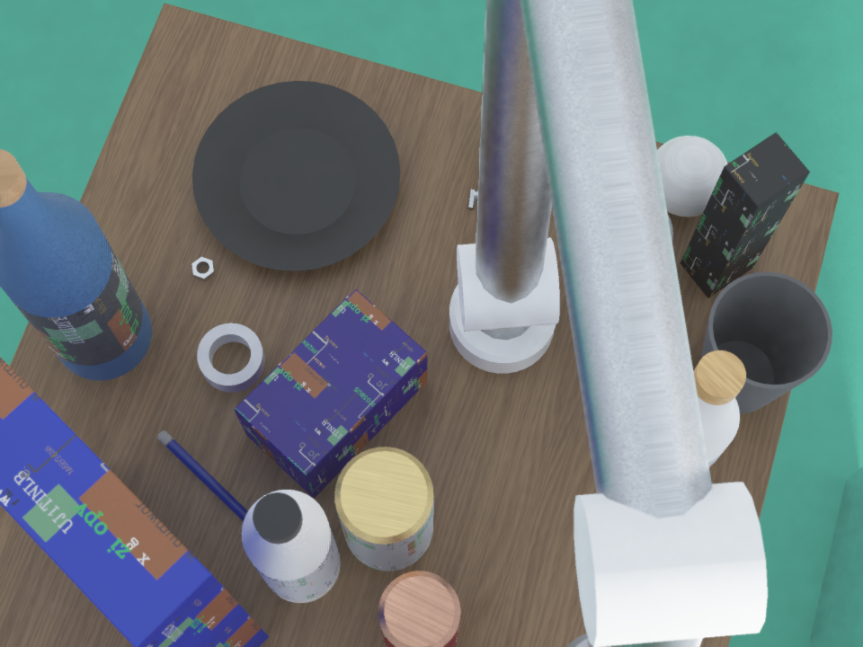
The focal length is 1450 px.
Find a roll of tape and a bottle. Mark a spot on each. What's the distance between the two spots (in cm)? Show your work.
Roll of tape: pixel (225, 337), depth ≈ 111.4 cm
Bottle: pixel (291, 545), depth ≈ 91.9 cm
Offset across the image ≈ 14.8 cm
Depth offset = 111.4 - 91.9 = 19.5 cm
Straight-line distance = √(offset across the image² + depth offset²) = √(14.8² + 19.5²) = 24.5 cm
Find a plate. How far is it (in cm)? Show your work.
Location: (296, 175)
Edges: (192, 176), (399, 176)
Span in the image = 399 - 192 = 207 px
True span ≈ 16.4 cm
Distance from the camera = focal length · true span / span in the image = 1450 · 16.4 / 207 = 114.9 cm
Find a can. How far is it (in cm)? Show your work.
Location: (419, 611)
Edges: (378, 608), (459, 608)
Span in the image = 459 - 378 = 81 px
True span ≈ 5.2 cm
Distance from the camera = focal length · true span / span in the image = 1450 · 5.2 / 81 = 93.1 cm
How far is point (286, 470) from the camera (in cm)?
108.1
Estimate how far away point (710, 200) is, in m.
1.03
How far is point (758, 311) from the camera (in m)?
1.07
